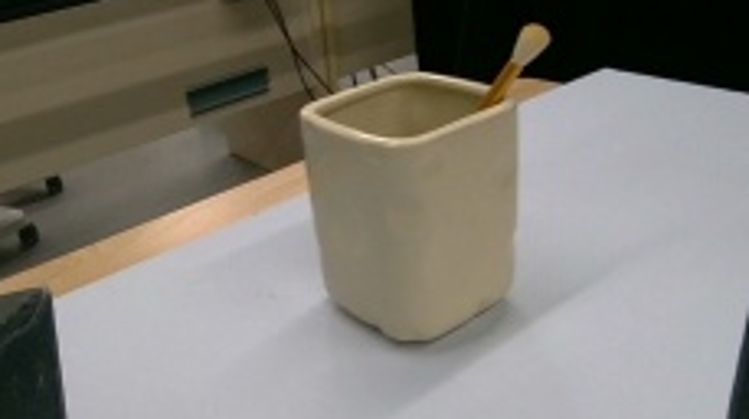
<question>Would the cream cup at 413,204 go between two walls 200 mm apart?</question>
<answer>Yes.</answer>
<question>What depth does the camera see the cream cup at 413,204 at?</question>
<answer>Roughly 298 mm.</answer>
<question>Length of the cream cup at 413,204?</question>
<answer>Maybe 134 mm.</answer>
